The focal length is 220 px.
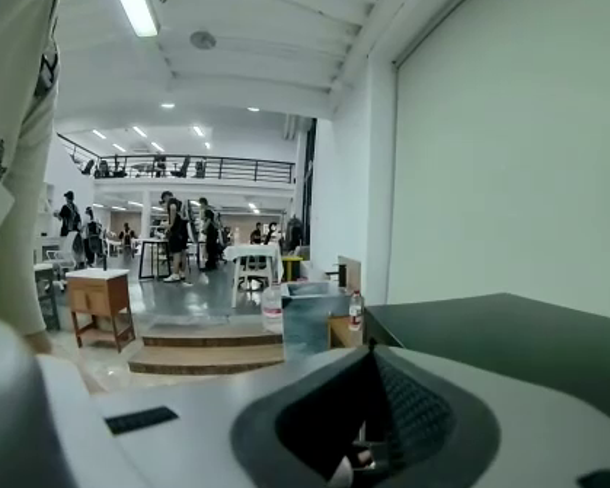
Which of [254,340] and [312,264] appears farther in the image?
[312,264]

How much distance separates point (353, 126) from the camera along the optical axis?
71.63 inches

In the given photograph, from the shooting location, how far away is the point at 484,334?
7.97 inches

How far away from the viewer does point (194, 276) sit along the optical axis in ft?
16.233

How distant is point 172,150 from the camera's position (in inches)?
253.57

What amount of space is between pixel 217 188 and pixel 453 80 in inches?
285.07

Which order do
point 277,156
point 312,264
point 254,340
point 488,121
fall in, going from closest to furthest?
point 488,121
point 254,340
point 312,264
point 277,156

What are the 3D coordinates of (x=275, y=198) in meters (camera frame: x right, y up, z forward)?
(-0.946, 1.417, 7.079)

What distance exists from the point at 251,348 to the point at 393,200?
1966 millimetres

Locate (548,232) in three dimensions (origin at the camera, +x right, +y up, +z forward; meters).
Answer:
(0.767, 0.036, 0.428)

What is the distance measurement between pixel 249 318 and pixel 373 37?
3.145m

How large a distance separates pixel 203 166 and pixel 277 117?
3068 millimetres

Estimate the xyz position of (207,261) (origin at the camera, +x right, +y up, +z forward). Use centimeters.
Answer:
(-243.5, -42.8, 555.7)

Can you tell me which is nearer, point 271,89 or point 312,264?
point 271,89

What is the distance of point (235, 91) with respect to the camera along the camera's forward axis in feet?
7.883

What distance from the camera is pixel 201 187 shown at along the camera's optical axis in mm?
7090

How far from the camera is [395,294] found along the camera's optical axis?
4.633ft

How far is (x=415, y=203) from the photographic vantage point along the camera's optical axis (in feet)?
3.907

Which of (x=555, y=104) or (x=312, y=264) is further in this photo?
(x=312, y=264)

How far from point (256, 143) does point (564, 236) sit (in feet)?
23.277

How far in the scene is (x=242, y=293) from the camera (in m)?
3.832

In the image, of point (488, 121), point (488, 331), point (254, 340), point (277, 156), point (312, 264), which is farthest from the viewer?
point (277, 156)

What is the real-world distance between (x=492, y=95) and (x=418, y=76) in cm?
72.6
